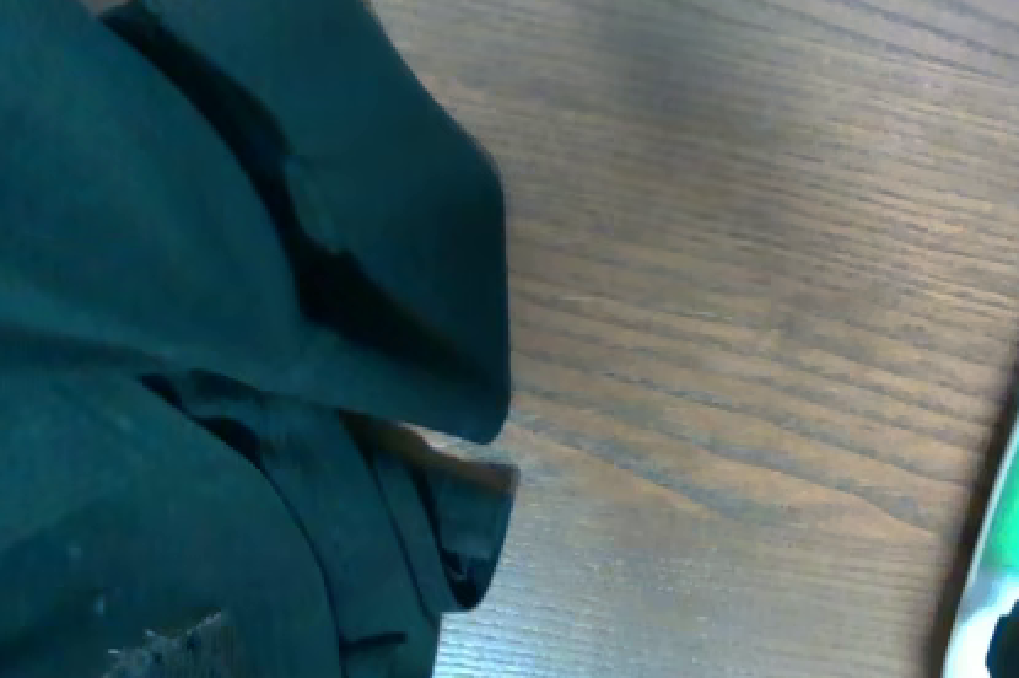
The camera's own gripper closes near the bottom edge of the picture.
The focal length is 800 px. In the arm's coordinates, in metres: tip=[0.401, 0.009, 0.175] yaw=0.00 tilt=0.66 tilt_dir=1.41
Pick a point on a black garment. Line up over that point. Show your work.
Black garment: at (168, 210)
Going straight down, the gripper lands at: (550, 561)
Error right in the picture ~ -0.113 m
Error up in the picture ~ 0.099 m
Picture right, in the arm's axes = (cos(yaw), sin(yaw)) = (cos(0.00), sin(0.00)) = (1.000, 0.000)
Picture up, in the arm's axes = (-sin(yaw), cos(yaw)) = (0.000, 1.000)
Move = error right * picture right + error up * picture up = -0.113 * (1.000, 0.000) + 0.099 * (0.000, 1.000) = (-0.113, 0.099) m
Goal = tip + move = (0.401, 0.009) + (-0.113, 0.099) = (0.288, 0.108) m
Distance to move = sqrt((-0.113)**2 + 0.099**2) = 0.150 m
Lined up to begin with (within 0.02 m)? 0.150 >= 0.02, so no
